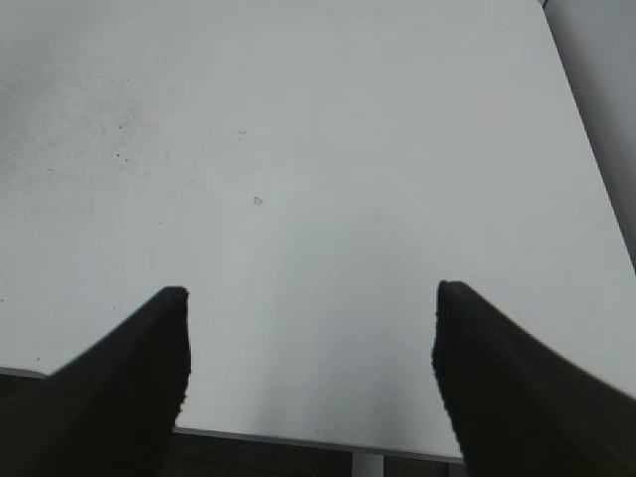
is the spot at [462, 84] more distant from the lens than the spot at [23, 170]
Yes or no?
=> Yes
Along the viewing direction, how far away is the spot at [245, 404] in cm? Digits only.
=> 31.2
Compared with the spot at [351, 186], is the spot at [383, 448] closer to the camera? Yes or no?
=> Yes
